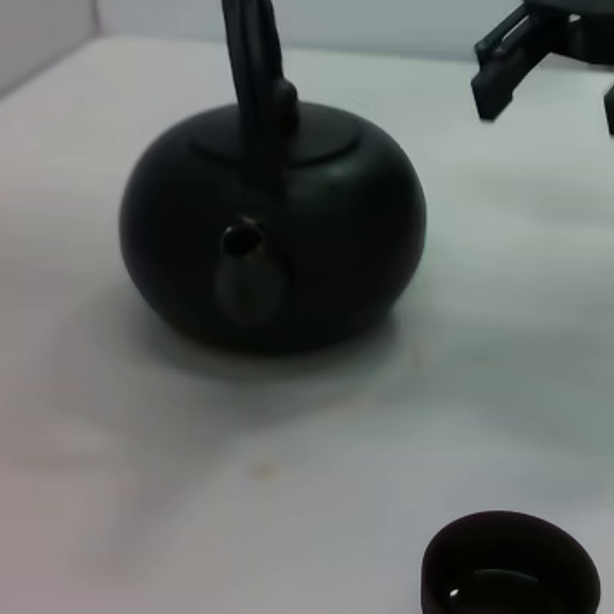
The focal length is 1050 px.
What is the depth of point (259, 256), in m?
0.382
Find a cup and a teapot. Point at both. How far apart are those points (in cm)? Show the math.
Cup: at (513, 583), depth ≈ 32.5 cm
Teapot: at (271, 233), depth ≈ 38.9 cm
Gap across the image ≈ 13.5 cm
Depth gap = 38.9 - 32.5 = 6.4 cm
Distance = √(gap across the image² + depth gap²) = √(13.5² + 6.4²) = 14.9 cm
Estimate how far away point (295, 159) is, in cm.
40.4
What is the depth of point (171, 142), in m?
0.425
